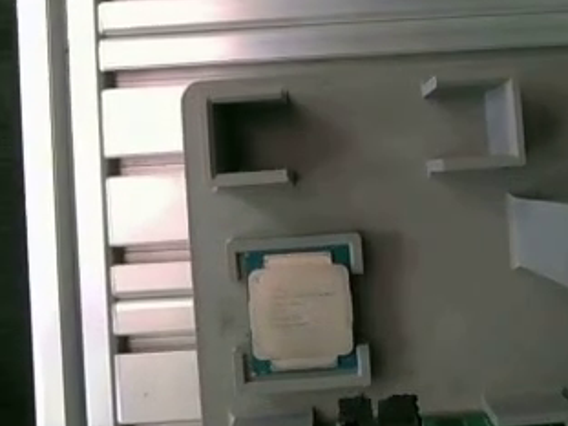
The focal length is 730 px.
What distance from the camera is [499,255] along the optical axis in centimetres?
32.1

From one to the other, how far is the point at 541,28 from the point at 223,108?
149mm

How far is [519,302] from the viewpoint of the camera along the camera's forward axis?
32.2 centimetres

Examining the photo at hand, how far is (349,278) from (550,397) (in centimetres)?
10.2

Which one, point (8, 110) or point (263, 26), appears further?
point (8, 110)

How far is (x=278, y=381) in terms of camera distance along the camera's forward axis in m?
0.316

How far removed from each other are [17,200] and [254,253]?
97.6 cm

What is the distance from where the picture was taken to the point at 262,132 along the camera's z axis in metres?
0.324

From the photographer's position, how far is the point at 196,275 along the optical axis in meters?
0.328

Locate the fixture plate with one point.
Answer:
(444,247)

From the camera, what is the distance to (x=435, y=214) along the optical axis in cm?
32.1

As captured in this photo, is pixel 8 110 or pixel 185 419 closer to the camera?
pixel 185 419

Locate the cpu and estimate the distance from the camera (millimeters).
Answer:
(300, 306), 311 millimeters

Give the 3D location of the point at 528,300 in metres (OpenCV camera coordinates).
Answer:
(0.109, 0.039, 0.321)

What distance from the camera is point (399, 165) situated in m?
0.320

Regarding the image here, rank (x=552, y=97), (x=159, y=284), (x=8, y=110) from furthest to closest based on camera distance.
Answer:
(x=8, y=110), (x=159, y=284), (x=552, y=97)

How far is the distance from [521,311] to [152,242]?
0.552ft

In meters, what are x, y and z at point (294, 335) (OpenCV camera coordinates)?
(0.005, 0.051, 0.311)

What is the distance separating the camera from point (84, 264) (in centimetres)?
33.7
